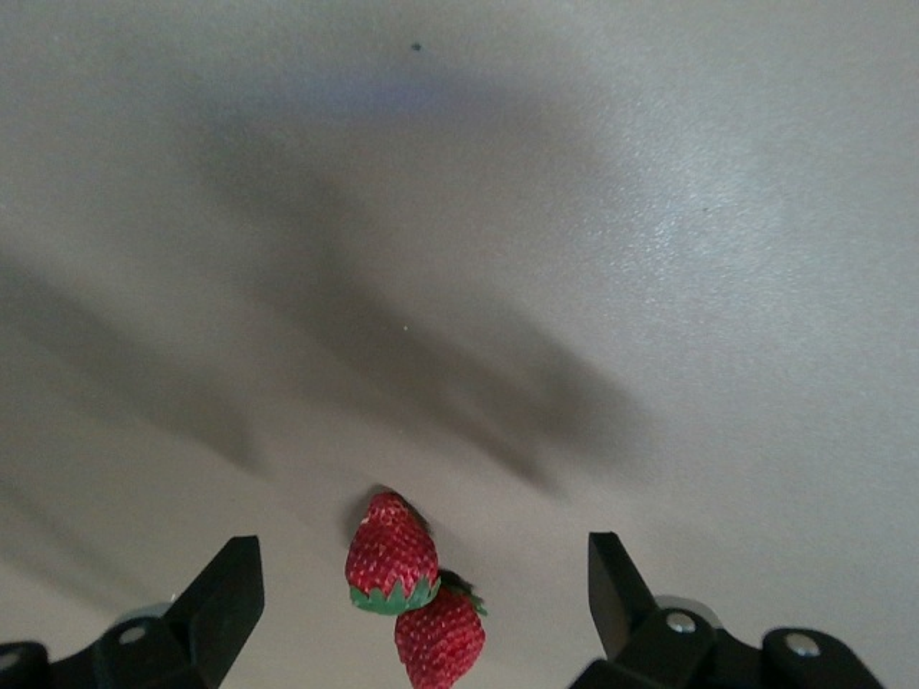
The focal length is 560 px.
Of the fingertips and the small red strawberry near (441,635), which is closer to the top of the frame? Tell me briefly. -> The fingertips are closer to the top edge than the small red strawberry near (441,635).
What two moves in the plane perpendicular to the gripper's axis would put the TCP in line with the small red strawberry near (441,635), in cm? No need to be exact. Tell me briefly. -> Translate 0 cm to the right and 4 cm down.
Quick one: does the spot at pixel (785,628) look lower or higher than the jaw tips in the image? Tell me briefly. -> In the image, the spot at pixel (785,628) appears lower than the jaw tips.
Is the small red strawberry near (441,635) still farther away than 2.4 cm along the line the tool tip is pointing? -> no
